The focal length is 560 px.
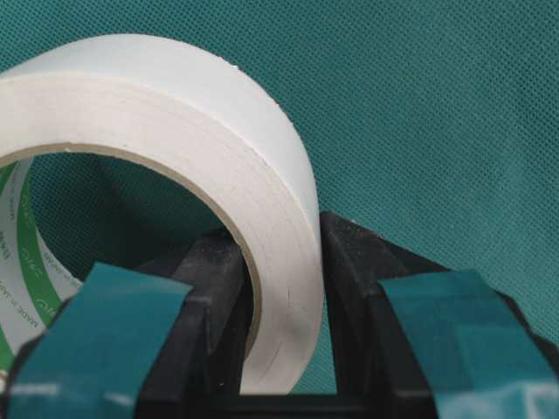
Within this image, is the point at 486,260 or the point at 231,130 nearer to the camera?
the point at 231,130

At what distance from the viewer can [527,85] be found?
0.511 feet

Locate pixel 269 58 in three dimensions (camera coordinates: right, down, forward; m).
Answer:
(0.000, -0.042, 0.157)

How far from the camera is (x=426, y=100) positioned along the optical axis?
159 millimetres

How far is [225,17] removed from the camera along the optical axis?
15.4 centimetres

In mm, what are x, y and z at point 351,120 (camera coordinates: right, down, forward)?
(24, -25, 162)

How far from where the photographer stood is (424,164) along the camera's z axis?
6.48 inches

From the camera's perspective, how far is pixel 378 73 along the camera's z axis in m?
0.158

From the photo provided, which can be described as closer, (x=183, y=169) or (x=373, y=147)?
(x=183, y=169)

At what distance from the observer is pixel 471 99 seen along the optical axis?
0.159 metres

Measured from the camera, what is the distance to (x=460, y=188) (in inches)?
6.54

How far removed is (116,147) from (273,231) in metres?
0.036

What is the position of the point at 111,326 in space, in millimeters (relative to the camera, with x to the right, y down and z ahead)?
(-23, 17, 79)

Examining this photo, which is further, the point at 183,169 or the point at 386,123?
the point at 386,123

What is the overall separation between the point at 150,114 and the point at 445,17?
0.305ft

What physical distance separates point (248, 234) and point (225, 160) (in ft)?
0.057

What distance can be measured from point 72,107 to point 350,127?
8.5cm

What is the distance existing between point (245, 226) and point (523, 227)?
0.322 ft

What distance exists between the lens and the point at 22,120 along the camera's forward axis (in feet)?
0.343

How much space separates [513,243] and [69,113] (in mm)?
134

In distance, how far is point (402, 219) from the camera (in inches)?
6.84
